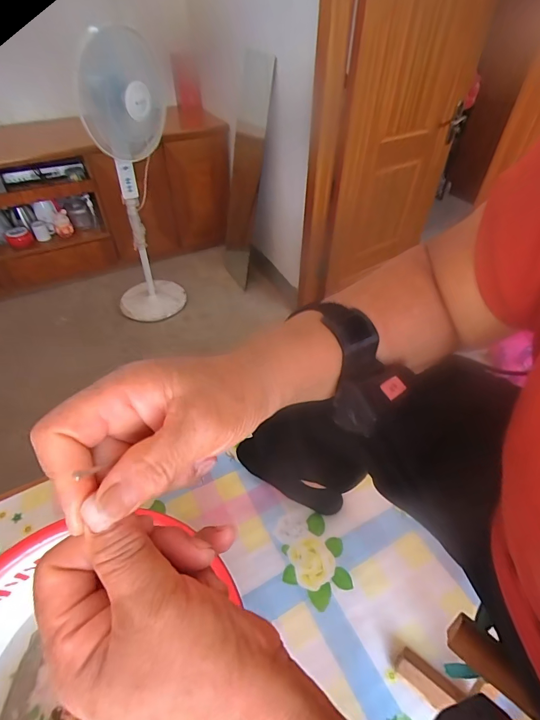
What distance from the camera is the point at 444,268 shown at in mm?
297

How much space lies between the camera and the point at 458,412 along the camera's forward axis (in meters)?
0.447

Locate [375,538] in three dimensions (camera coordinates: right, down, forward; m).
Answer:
(0.187, 0.317, 0.658)

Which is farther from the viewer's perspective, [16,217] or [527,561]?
[16,217]

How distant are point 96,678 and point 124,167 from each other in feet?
5.748

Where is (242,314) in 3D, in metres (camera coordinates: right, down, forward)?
(-0.154, -0.254, 2.050)

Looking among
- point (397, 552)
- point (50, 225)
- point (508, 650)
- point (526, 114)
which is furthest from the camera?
point (50, 225)

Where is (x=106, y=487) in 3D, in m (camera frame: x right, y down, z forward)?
(-0.068, 0.053, 0.155)

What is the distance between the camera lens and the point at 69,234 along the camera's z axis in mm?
2023

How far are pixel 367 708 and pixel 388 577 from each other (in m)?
0.170

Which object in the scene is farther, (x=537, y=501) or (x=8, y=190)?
(x=8, y=190)

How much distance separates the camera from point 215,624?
145mm

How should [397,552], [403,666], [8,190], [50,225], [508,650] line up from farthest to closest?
[50,225], [8,190], [397,552], [403,666], [508,650]

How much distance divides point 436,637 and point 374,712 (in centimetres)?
13.6

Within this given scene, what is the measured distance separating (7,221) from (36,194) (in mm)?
226

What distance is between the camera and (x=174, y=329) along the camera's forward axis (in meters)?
1.900

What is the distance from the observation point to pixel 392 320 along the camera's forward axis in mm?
276

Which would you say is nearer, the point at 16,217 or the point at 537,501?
the point at 537,501

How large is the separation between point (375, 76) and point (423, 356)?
180.9 cm

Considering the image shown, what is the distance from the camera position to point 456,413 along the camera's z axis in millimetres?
447

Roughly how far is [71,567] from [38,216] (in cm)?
220.5

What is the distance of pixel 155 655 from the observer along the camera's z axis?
0.133 metres

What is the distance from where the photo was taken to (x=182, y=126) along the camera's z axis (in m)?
2.026
